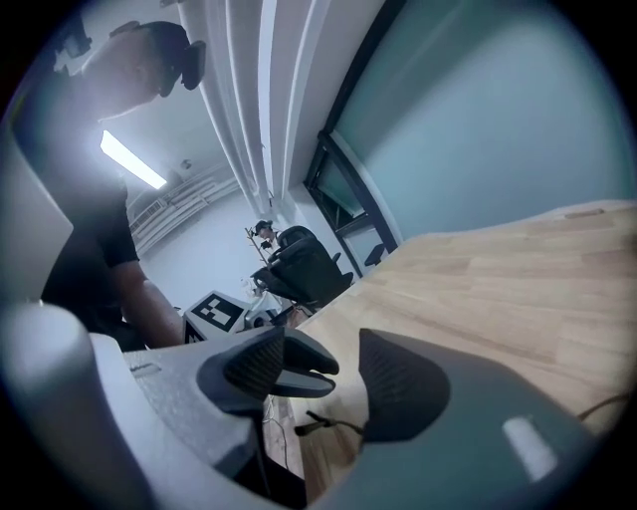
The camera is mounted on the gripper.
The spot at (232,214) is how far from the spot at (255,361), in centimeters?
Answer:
328.2 centimeters
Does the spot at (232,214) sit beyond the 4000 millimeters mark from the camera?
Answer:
no
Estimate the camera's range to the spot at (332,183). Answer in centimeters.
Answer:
184.8 centimeters
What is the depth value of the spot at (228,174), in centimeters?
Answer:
244.7 centimeters
